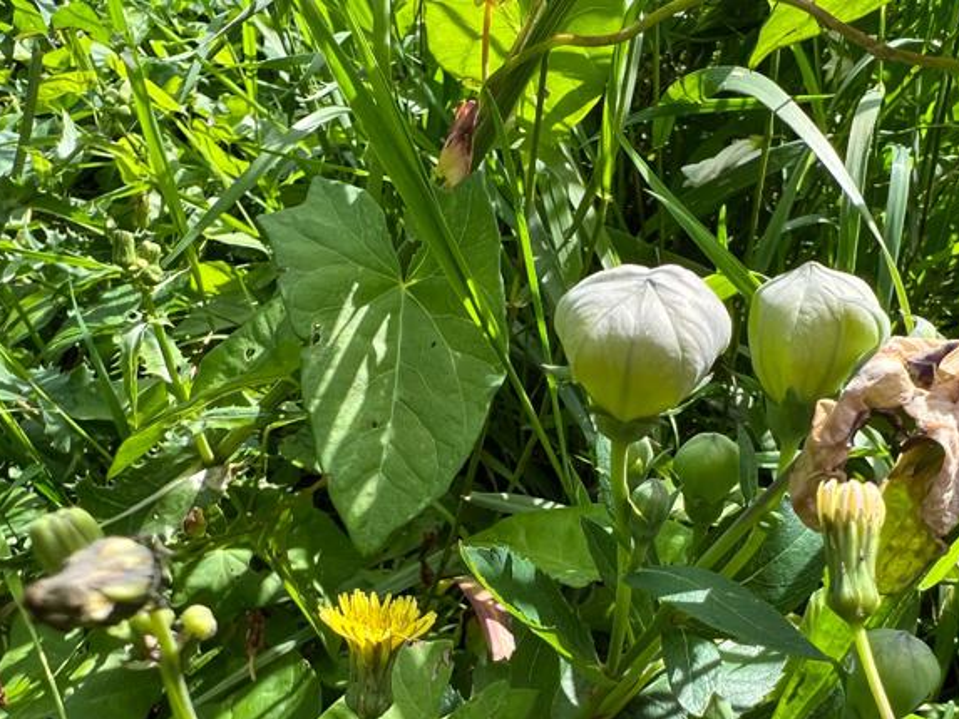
**Question:** The broad green leaf near 382,353, length end to end? Tell me briefly.
**Answer:** Estimated 9.6 cm.

